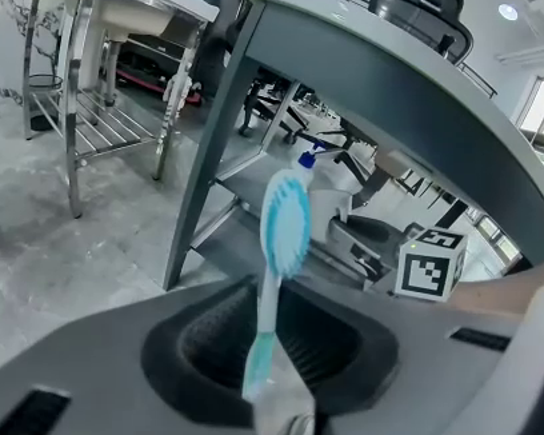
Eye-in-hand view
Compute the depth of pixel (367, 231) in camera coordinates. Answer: Roughly 33.2 cm from the viewpoint.
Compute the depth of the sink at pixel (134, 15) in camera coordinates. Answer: Roughly 31.2 cm from the viewpoint.
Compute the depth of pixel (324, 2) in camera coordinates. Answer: Roughly 14.5 cm from the viewpoint.
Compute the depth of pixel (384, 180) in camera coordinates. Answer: Roughly 42.0 cm from the viewpoint.
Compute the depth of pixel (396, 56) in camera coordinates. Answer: Roughly 15.9 cm from the viewpoint.
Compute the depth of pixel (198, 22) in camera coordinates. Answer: Roughly 45.7 cm from the viewpoint.
